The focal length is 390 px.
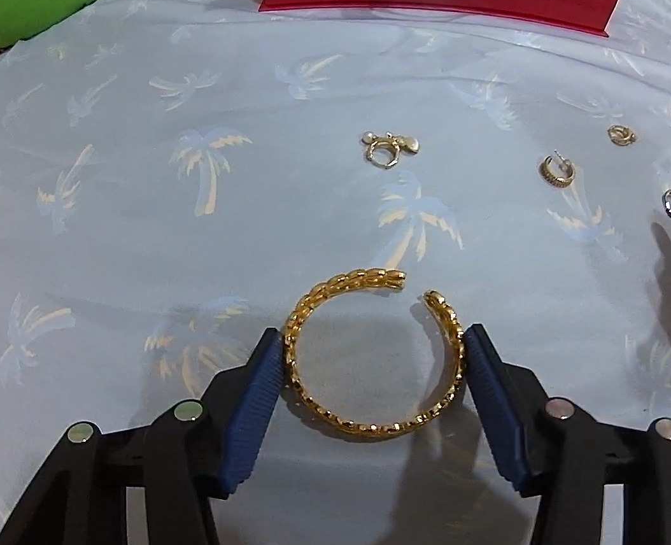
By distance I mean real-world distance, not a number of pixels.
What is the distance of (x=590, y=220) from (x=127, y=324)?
0.20 m

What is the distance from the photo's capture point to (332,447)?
11.4cm

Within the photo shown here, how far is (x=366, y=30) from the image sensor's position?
23.3 centimetres

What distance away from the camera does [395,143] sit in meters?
0.17

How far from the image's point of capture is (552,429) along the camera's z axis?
69 millimetres

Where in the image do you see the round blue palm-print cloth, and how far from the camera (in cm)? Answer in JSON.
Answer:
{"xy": [181, 200], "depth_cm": 16.5}

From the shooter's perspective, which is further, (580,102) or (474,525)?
(580,102)

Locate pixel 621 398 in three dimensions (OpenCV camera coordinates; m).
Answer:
(0.103, 0.050, 0.112)

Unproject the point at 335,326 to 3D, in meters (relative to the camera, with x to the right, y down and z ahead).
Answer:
(0.000, 0.018, 0.134)

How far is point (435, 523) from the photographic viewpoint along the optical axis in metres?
0.10

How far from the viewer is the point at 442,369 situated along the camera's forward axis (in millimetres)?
125

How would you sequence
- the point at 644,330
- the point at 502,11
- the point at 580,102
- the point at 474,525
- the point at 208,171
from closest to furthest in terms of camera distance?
the point at 474,525 < the point at 644,330 < the point at 208,171 < the point at 580,102 < the point at 502,11

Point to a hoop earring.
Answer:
(555, 170)

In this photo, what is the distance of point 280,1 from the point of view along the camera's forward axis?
0.26 metres

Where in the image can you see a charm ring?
(386, 148)

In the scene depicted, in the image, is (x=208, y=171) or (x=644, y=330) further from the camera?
(x=208, y=171)

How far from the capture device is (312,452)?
0.11 m

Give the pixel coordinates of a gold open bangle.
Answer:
(372, 360)

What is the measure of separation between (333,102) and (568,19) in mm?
257

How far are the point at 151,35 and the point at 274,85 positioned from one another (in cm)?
15.7

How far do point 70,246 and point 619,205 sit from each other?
0.27 meters
